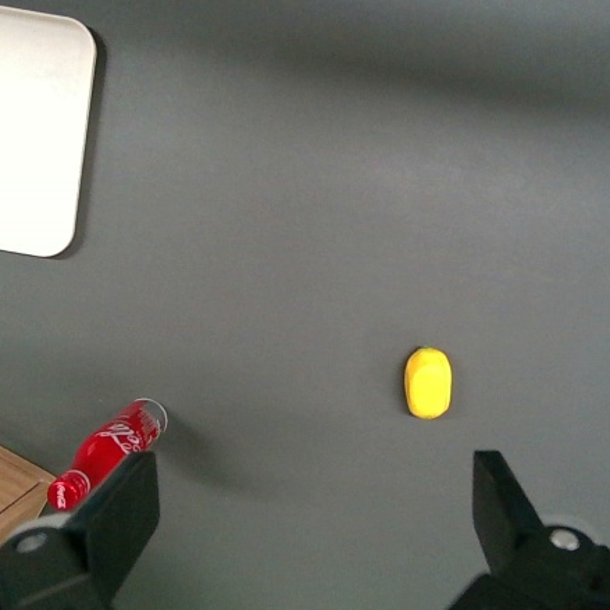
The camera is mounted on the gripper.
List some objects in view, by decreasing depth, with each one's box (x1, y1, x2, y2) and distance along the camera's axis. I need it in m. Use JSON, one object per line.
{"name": "yellow plastic object", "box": [404, 347, 452, 420], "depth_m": 0.585}
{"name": "red soda bottle", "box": [47, 399, 167, 510], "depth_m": 0.559}

